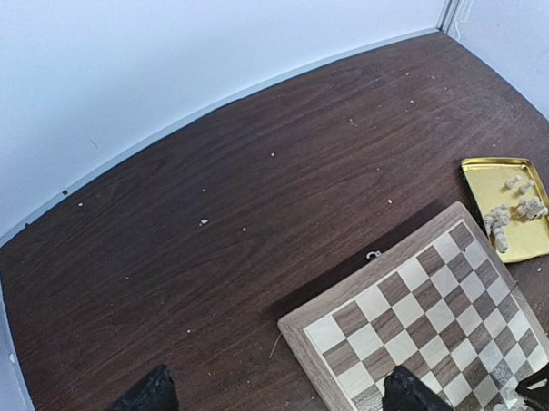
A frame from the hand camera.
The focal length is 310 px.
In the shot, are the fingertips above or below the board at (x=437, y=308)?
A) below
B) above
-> A) below
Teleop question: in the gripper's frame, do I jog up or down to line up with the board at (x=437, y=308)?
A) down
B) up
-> A) down
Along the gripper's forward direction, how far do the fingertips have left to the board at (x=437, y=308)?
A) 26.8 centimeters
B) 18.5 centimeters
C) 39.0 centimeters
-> B) 18.5 centimeters
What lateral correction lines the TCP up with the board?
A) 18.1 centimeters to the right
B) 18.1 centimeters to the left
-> A) 18.1 centimeters to the right
